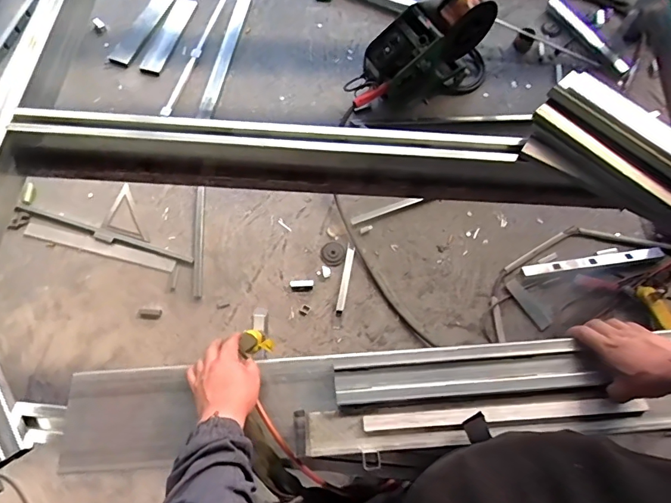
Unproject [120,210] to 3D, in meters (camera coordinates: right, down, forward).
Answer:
(-0.838, -0.160, 1.732)

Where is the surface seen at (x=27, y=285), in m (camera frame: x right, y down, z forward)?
(-1.124, 0.124, 1.617)

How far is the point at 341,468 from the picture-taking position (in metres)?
0.696

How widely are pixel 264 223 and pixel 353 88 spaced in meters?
0.646

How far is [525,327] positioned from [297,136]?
41.11 inches

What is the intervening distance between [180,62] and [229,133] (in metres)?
1.302

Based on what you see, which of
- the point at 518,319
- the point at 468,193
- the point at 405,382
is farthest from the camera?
the point at 518,319

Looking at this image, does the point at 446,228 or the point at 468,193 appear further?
the point at 446,228

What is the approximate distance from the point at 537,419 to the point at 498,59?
1.904m

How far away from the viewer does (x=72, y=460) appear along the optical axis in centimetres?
66.6

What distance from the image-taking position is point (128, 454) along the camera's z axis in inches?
26.09

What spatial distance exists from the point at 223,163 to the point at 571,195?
2.502 ft

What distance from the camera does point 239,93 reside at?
185.9 cm

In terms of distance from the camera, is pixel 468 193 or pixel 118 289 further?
pixel 118 289

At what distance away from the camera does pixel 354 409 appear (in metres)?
0.655

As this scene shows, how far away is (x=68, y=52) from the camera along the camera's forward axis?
1181 mm

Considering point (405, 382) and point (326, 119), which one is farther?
point (326, 119)

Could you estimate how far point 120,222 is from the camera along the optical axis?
170.8 centimetres

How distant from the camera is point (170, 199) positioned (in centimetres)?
174.2

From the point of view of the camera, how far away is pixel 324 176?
1010mm

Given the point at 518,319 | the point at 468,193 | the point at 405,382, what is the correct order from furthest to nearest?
the point at 518,319 > the point at 468,193 > the point at 405,382

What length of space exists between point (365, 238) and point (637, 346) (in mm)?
1129

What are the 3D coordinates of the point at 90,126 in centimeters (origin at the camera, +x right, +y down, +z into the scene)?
(-54.0, -27.6, 98.1)
